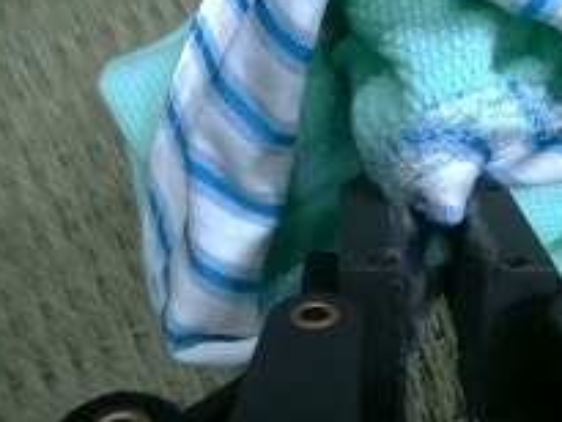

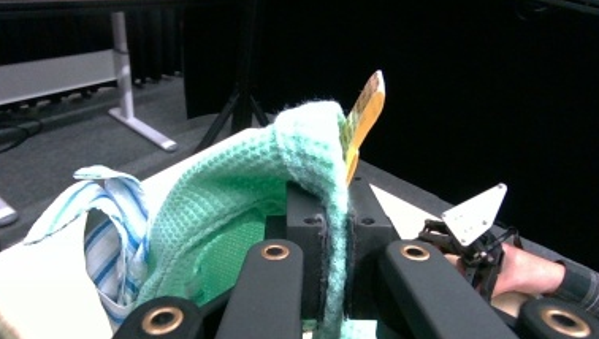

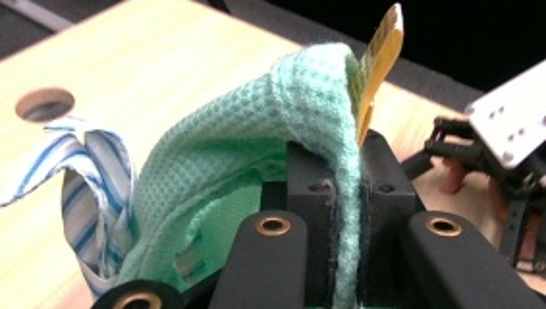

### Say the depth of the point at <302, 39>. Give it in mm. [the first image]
The point at <302, 39> sits about 80mm away.

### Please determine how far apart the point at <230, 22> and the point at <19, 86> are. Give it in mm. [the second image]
Straight line: 935mm.

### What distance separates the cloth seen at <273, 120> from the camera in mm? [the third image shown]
It's 95mm away.

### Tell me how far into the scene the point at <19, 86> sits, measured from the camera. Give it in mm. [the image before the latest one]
Estimated at 1426mm.

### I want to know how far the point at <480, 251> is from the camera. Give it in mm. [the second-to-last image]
That's 412mm.

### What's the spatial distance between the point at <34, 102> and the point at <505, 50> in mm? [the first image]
About 214mm apart.

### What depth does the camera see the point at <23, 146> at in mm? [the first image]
249mm.

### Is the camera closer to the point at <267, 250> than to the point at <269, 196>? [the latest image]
yes

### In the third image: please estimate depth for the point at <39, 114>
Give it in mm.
It's about 399mm away.

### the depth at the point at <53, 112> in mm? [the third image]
I'd say 403mm.

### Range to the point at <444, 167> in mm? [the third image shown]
It's roughly 403mm from the lens.

